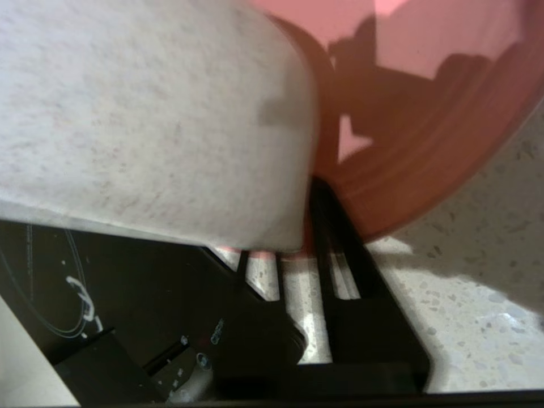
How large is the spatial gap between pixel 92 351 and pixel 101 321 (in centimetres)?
4.3

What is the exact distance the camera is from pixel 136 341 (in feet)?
0.83

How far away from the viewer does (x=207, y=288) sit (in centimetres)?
19.7

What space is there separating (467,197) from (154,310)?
0.19 metres

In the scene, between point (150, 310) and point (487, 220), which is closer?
point (487, 220)

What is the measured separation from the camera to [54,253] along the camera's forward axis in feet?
0.98

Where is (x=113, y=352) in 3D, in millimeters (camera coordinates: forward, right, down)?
(278, -122, 114)

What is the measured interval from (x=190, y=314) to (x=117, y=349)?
0.10m

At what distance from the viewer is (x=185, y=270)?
20.5 cm

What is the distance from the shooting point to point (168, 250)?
0.21 meters

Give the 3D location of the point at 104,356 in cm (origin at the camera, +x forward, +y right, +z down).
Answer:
(28.9, -13.4, 12.2)

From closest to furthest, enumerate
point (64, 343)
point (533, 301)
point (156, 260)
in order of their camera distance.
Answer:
point (533, 301), point (156, 260), point (64, 343)

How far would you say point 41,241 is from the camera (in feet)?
1.01

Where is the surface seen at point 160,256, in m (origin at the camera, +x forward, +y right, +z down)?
(0.215, -0.065, 0.031)

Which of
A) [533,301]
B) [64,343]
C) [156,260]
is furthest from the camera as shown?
[64,343]

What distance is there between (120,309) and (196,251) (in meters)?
0.10

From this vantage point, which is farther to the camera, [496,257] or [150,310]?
[150,310]

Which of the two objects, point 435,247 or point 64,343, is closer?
point 435,247

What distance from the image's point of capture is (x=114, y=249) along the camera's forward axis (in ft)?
0.80

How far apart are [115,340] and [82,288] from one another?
0.161ft

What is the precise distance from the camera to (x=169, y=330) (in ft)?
0.74

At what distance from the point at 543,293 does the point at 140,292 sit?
210mm

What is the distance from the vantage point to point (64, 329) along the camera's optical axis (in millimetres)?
325
